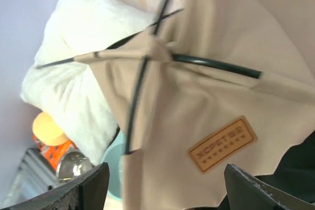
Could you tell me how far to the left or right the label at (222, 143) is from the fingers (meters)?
0.054 meters to the right
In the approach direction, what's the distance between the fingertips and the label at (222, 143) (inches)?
Approx. 2.4 inches
